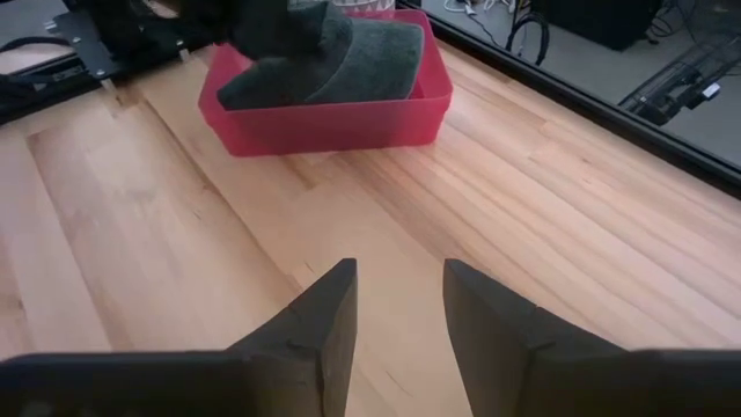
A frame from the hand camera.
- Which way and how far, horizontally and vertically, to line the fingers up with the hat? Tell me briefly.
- Go 1.9 inches left and 2.6 inches up.
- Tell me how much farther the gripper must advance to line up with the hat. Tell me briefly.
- 11.8 inches more.
